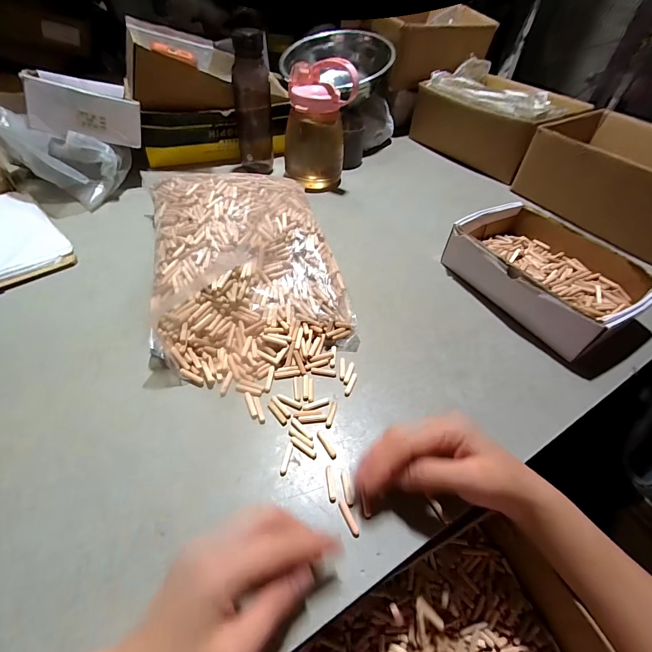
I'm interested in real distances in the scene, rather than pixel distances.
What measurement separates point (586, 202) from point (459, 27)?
539mm

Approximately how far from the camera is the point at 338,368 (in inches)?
15.93

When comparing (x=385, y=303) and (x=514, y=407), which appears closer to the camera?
(x=514, y=407)

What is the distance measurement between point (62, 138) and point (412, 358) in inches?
24.89

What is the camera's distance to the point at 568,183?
69.7 cm

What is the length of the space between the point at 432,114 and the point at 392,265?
54.8cm

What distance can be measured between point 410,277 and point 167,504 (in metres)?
0.429

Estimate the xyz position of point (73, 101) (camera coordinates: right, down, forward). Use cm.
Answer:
(-38.6, -34.2, 52.7)

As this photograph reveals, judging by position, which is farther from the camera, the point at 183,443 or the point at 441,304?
the point at 441,304

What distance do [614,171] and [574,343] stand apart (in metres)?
0.431

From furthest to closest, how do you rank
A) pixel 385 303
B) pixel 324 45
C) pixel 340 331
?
pixel 324 45 → pixel 385 303 → pixel 340 331

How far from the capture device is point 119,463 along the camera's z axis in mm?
325

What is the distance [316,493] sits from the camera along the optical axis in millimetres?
313

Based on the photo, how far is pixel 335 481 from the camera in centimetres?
32.1

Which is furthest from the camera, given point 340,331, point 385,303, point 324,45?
point 324,45

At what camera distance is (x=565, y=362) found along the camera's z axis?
44.1cm

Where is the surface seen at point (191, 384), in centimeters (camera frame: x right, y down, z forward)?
(-14.8, 6.5, 38.1)

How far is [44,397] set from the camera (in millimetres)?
367

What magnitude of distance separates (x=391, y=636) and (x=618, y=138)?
1237 mm

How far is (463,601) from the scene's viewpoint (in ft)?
1.180

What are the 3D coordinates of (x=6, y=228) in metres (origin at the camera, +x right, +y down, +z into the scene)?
(-0.481, -0.147, 0.521)

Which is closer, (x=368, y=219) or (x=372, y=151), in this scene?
(x=368, y=219)

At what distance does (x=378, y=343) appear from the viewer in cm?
44.4
